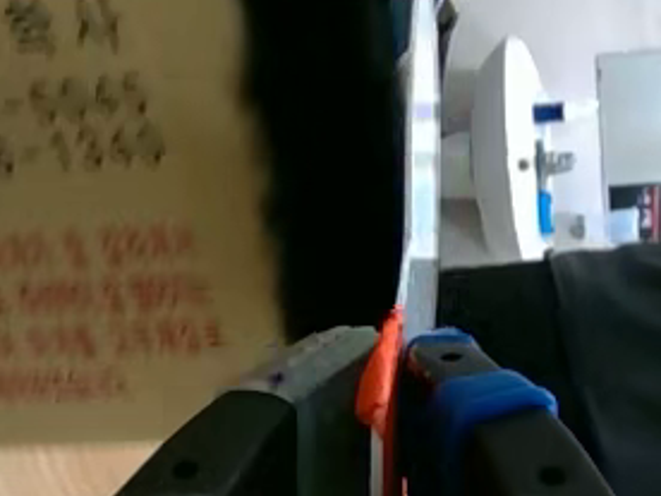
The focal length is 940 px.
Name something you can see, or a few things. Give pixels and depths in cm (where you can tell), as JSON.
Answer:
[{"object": "black furry cloth", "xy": [305, 87], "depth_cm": 14.6}, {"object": "thin white disc", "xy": [417, 132]}, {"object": "slim orange-red handle", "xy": [379, 494]}]

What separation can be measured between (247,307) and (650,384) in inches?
26.87

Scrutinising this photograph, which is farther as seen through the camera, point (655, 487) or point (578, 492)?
point (655, 487)

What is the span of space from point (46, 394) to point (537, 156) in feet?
7.89

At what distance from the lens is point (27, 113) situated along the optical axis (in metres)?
0.15

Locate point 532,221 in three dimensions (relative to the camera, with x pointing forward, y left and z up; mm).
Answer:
(2396, -522, 69)

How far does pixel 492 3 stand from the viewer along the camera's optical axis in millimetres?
2617

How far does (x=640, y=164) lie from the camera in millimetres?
2680

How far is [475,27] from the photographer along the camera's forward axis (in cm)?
263.1

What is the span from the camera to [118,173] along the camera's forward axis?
157 mm

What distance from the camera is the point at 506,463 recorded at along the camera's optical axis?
84 millimetres

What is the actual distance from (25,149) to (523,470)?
4.16 inches

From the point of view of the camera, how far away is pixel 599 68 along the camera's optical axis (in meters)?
2.59

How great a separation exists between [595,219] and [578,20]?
544 mm

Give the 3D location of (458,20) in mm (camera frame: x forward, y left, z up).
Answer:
(2640, -359, 626)

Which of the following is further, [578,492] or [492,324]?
[492,324]

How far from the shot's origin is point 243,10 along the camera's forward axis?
13.9cm

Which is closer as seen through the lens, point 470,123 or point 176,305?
point 176,305
